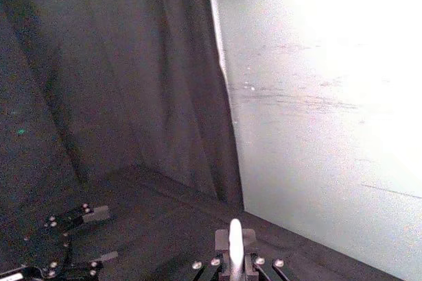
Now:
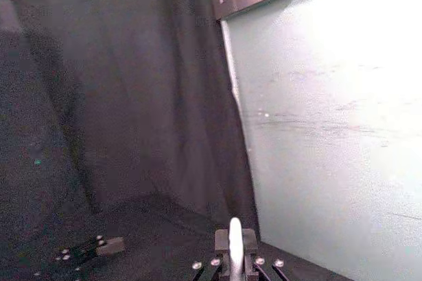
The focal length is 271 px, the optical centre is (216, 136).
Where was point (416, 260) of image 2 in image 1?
[383, 227]
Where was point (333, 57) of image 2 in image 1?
[320, 32]
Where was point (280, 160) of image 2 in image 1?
[264, 133]
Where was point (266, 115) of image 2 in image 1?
[252, 89]
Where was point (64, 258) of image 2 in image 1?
[51, 224]
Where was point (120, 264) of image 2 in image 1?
[106, 230]
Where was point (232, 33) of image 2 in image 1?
[220, 2]
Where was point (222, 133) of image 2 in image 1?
[208, 105]
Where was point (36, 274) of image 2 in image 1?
[24, 239]
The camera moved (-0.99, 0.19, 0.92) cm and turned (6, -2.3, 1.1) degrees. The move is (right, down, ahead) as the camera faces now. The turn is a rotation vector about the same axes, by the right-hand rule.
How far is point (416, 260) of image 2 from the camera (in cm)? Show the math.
Match in image 1: (383, 227)
Lens distortion: small
Corrected for the turn = (383, 227) rotated by (-6, 2.3, -1.1) degrees = (408, 259)
Parallax in x = 408 - 416 = -8 px, too small to triangulate
Depth by eye: about 59.9 cm
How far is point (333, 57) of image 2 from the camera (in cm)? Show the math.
Match in image 1: (320, 32)
Lens distortion: small
Corrected for the turn = (320, 32) rotated by (-6, 2.3, -1.1) degrees = (327, 60)
Parallax in x = 327 - 333 = -6 px, too small to triangulate
Depth by eye: about 61.1 cm
